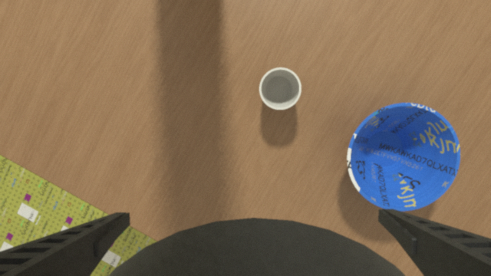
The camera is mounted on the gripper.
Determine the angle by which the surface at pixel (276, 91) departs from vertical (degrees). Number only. 90
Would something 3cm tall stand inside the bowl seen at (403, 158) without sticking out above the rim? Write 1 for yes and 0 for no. 1
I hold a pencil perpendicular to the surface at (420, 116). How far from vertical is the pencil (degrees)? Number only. 63
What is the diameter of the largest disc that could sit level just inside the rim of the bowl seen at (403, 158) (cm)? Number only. 11
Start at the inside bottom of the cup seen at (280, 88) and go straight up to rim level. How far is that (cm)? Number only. 5
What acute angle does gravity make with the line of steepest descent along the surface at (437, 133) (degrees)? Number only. 27
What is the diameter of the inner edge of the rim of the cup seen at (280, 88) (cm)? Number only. 4
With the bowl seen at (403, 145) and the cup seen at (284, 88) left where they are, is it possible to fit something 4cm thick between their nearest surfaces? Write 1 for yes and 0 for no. 1
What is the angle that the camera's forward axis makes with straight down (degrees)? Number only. 8
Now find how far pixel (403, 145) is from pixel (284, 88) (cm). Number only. 16
